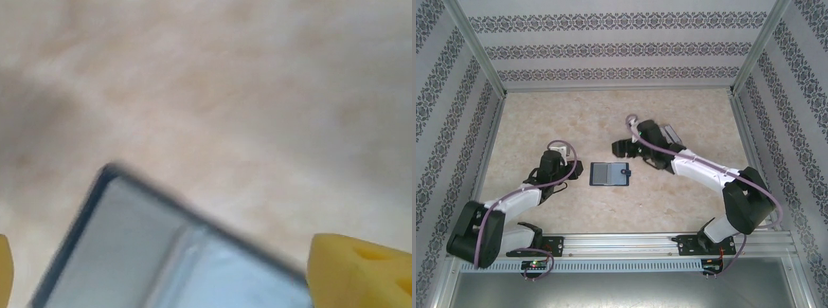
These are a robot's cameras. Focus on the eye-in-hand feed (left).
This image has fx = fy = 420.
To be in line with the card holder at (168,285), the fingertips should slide 0.6 cm right.
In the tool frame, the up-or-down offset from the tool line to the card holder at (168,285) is 12.0 cm down.
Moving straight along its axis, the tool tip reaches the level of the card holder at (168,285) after 9.2 cm.
